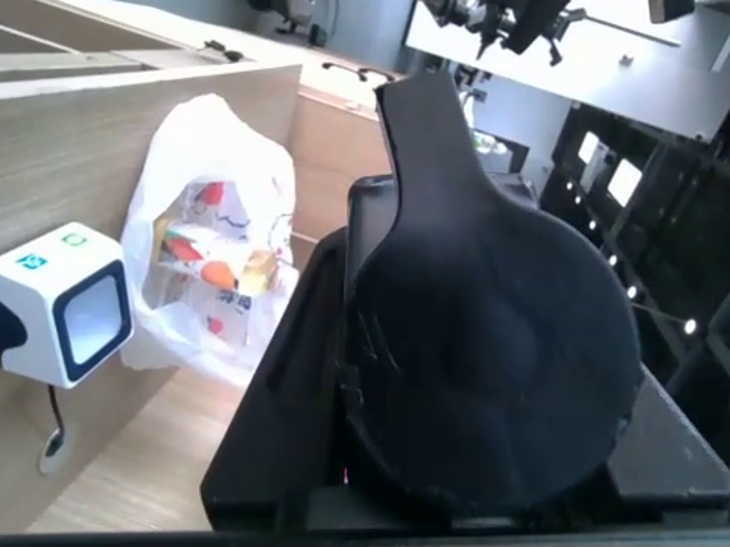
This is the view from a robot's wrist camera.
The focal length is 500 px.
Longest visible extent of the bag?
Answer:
0.338 metres
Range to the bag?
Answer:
0.640 metres
